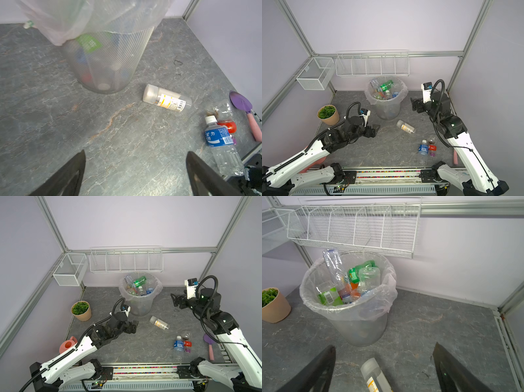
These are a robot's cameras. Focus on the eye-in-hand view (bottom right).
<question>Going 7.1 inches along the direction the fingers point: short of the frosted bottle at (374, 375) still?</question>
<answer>No.</answer>
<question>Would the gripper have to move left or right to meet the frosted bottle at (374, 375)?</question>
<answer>Left.</answer>
